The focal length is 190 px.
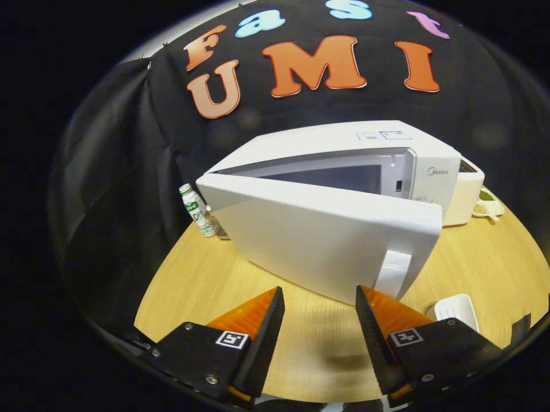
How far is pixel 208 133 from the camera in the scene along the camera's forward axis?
78.3cm

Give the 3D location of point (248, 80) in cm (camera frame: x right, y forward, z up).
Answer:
(-14.0, 56.4, 55.0)

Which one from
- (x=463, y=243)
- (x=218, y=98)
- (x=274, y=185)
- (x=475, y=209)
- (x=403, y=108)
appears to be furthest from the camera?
(x=218, y=98)

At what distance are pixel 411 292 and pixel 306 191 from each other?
0.29 metres

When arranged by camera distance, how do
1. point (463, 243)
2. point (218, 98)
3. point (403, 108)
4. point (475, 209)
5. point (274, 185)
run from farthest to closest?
point (218, 98) > point (403, 108) > point (475, 209) > point (463, 243) > point (274, 185)

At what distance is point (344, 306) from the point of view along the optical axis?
0.26m

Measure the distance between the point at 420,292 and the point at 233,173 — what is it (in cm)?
40.7

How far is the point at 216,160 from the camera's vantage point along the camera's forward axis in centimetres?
88.1

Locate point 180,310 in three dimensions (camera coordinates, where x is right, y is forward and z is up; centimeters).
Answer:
(-25.5, 35.3, -28.3)

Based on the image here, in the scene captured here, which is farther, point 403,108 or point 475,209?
point 403,108

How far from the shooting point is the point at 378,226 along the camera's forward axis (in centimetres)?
12.0

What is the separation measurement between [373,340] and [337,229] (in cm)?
10.5

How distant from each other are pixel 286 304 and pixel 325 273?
0.15m

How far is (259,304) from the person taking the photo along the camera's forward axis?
4.56 inches

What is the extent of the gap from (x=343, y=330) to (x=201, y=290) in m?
0.34

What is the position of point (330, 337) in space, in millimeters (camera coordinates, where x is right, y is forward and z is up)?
(74, 222, -246)

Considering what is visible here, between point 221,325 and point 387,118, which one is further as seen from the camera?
point 387,118

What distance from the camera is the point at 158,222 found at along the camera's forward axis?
2.845 feet

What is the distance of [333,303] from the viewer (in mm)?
277

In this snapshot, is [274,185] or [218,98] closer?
[274,185]

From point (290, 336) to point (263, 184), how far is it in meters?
0.29

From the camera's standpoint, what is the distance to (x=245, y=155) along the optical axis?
0.34 meters

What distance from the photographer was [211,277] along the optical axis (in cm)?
42.5
